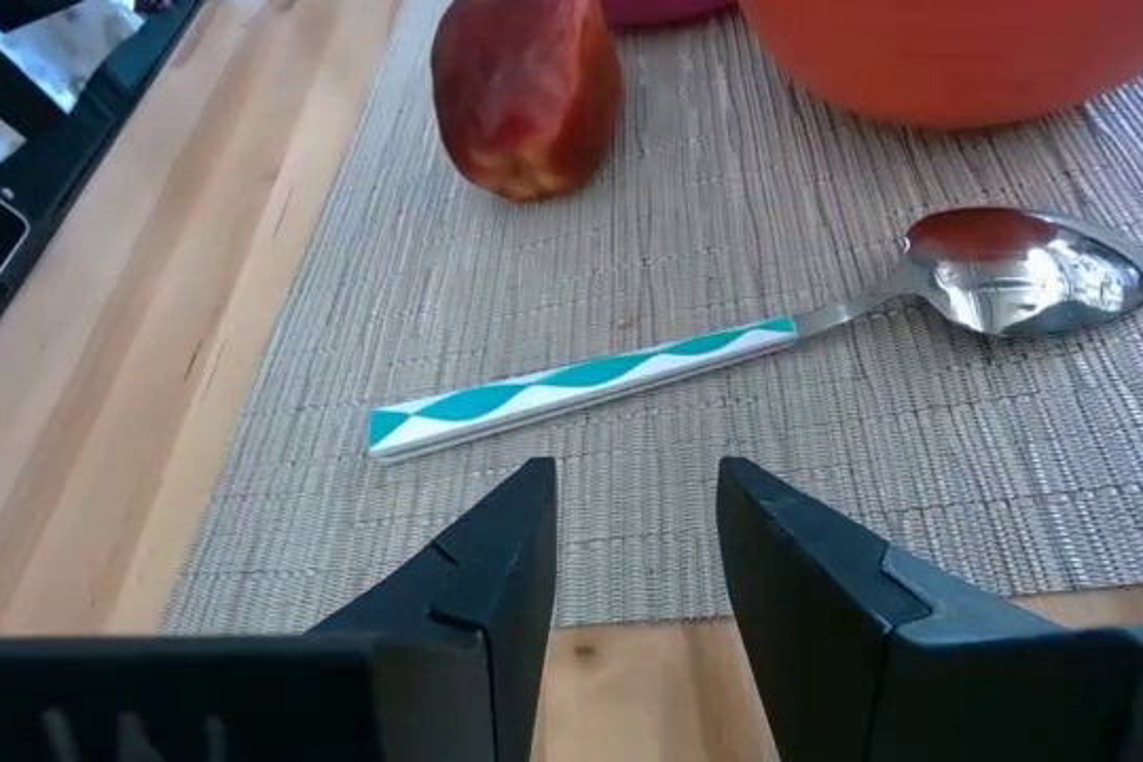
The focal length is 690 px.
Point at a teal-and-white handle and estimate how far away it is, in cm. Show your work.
Location: (437, 422)
Endpoints: (368, 438), (791, 342)
Size in the image = √((791 - 368)² + (438 - 342)²) = 434 px
Real size ≈ 11.8 cm
Depth = focal length · real size / size in the image = 690 · 11.8 / 434 = 18.8 cm
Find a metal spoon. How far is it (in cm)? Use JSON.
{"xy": [1025, 274], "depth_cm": 15.9}
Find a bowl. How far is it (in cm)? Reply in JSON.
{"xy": [921, 62], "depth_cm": 16.2}
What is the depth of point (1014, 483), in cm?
14.4
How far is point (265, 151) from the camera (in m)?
0.343
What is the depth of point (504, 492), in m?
0.090
